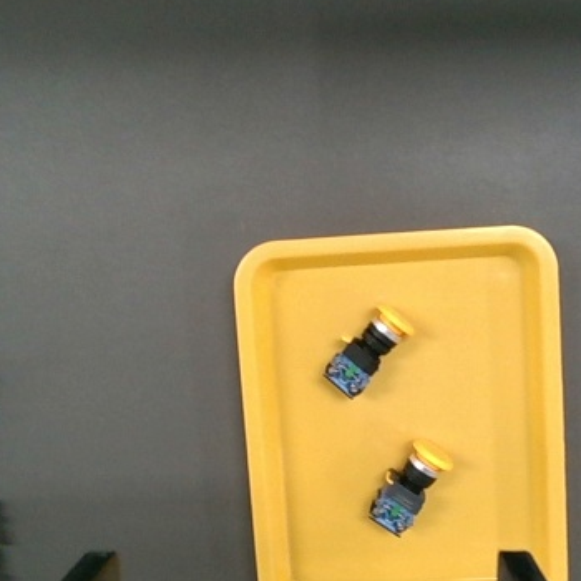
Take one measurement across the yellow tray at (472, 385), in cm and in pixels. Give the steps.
True size ≈ 26.6 cm
Edges: (247, 438), (561, 419)
Size in the image = √((561 − 247)² + (438 − 419)²) = 315 px
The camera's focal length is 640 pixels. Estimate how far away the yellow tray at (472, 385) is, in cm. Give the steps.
Distance = focal length × true size / size in the image = 640 × 26.6 / 315 = 54.0 cm
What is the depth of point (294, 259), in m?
0.541
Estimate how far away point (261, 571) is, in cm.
55.9
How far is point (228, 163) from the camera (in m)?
0.558
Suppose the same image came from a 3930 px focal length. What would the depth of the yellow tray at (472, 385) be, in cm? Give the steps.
Distance = focal length × true size / size in the image = 3930 × 26.6 / 315 = 331.9 cm
